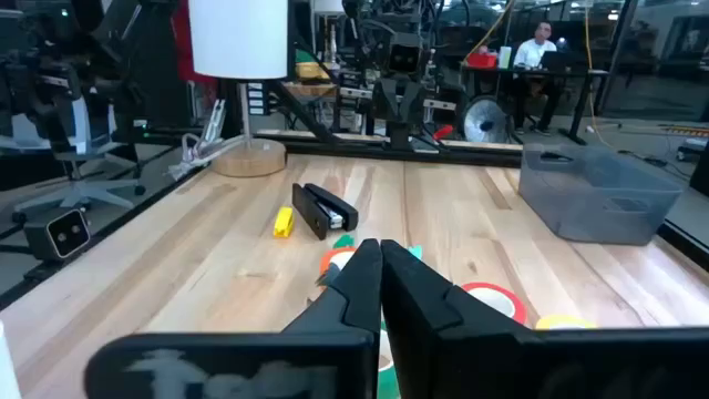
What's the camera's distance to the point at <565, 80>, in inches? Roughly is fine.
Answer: Roughly 138 in.
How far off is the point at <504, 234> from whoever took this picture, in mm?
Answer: It's about 486 mm away.
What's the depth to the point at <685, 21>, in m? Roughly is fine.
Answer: About 3.41 m.
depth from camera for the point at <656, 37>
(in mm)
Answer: 3494 mm or so.
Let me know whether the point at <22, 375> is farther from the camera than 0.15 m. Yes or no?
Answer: Yes
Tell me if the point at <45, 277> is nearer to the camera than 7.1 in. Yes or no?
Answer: No
